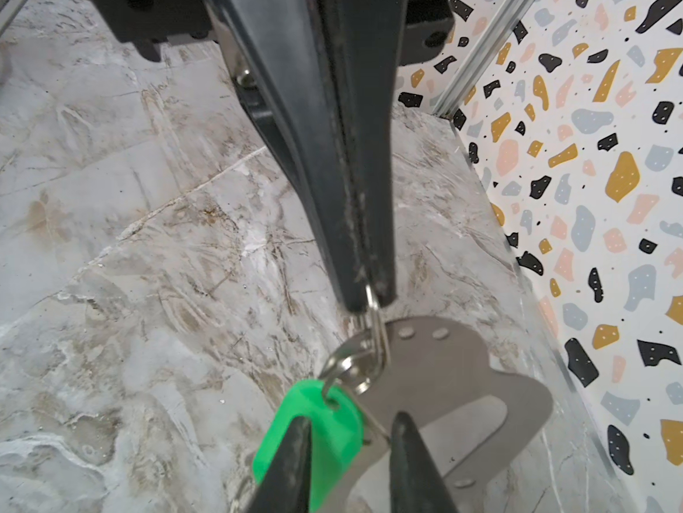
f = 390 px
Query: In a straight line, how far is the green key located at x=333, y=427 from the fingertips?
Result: Roughly 0.4 cm
